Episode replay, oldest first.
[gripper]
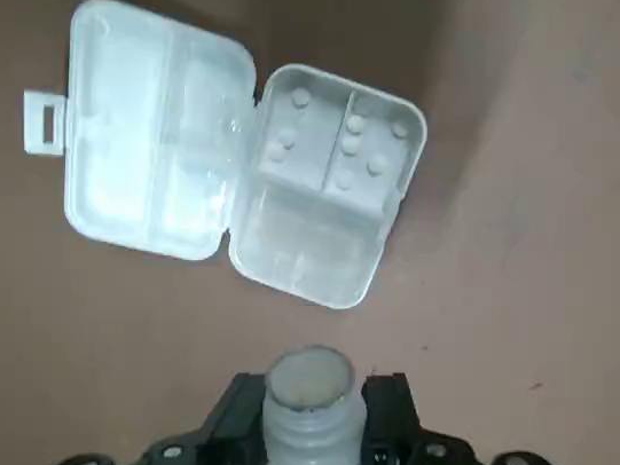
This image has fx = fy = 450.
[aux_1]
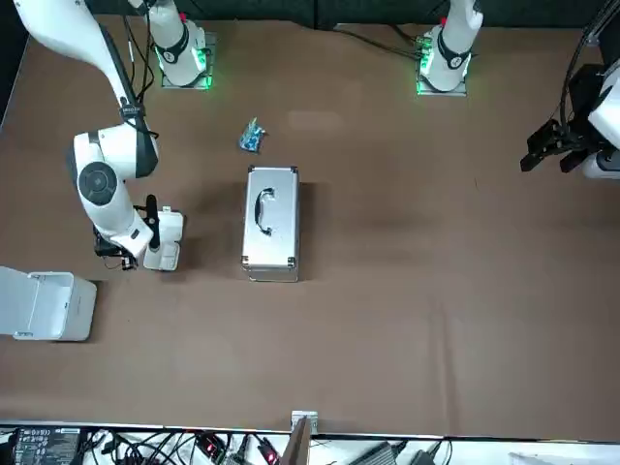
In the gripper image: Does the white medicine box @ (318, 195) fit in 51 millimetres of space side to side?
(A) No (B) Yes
A
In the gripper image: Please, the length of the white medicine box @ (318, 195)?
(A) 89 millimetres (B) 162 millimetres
B
